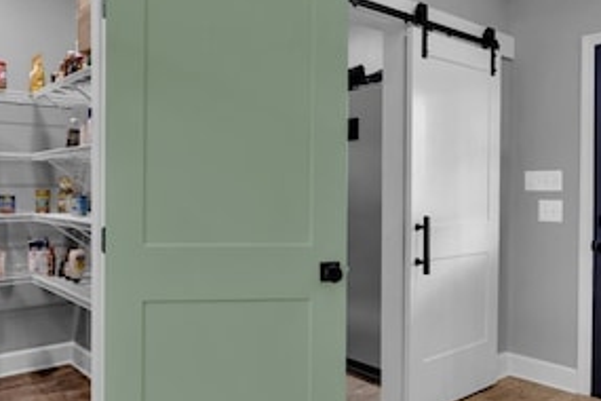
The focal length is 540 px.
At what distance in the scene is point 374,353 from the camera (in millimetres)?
3737

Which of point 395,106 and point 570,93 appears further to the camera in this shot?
point 570,93

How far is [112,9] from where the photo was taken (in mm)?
1729

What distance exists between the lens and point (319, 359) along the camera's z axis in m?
2.01

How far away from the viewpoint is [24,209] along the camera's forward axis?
3483 millimetres

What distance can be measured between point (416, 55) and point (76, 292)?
2.21 metres

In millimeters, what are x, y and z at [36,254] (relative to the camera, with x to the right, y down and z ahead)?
(-1673, 338, 3248)

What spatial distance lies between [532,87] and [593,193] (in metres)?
0.77

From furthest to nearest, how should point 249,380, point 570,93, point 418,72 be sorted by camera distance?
point 570,93 → point 418,72 → point 249,380

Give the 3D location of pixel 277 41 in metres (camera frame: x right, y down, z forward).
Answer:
(-0.09, -0.56, 1.91)

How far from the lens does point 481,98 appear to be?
3.45 meters

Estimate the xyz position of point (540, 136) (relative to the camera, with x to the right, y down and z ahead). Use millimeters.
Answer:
(1515, -422, 3720)

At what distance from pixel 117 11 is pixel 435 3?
208 centimetres

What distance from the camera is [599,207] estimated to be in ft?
11.6

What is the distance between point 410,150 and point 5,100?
2.47m

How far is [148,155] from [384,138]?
1652mm

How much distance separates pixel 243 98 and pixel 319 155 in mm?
341

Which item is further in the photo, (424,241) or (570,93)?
(570,93)

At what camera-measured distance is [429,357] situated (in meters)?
3.16

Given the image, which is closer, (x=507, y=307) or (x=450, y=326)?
(x=450, y=326)

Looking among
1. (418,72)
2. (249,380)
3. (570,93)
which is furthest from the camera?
(570,93)

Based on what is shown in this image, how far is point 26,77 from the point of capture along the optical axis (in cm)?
348

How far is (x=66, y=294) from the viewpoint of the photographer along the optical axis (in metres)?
2.80
